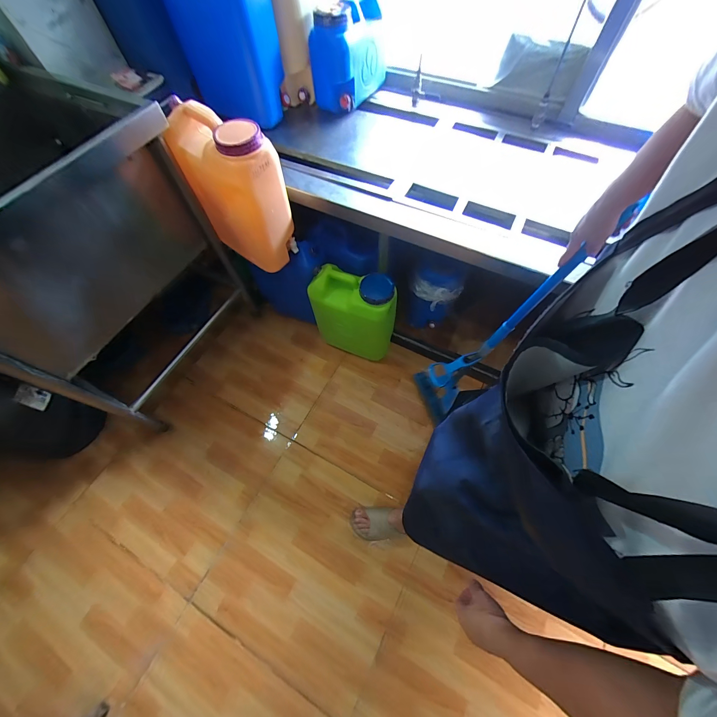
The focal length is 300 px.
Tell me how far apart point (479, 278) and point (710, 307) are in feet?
4.47

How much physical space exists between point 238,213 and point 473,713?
162.8cm

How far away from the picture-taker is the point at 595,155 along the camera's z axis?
1.03 metres

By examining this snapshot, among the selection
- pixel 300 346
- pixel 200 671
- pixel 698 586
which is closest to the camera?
pixel 698 586

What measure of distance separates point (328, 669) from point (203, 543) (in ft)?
1.93

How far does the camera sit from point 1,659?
3.386 ft

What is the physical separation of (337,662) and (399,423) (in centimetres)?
79.2

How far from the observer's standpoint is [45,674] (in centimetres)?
99.4

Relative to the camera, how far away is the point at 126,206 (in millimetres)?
840

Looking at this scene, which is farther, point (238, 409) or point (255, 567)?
point (238, 409)

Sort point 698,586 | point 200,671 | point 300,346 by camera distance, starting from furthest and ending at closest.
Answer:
point 300,346
point 200,671
point 698,586

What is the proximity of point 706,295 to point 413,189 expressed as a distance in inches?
38.80

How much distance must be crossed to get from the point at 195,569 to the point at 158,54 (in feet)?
5.88

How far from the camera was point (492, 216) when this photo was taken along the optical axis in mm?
912

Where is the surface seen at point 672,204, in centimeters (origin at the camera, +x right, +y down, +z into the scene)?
(19.0, -9.3, 18.2)

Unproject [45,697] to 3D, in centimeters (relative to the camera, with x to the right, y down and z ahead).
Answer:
(-100.2, 108.4, 96.4)

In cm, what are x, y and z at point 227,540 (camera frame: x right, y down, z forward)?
(-48.8, 67.7, 112.4)

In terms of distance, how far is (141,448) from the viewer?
1300mm

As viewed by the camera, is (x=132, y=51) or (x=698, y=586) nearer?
(x=698, y=586)

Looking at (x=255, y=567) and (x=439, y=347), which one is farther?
(x=439, y=347)

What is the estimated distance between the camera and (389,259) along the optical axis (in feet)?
4.07

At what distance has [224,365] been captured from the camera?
55.43 inches

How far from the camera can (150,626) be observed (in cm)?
101.6
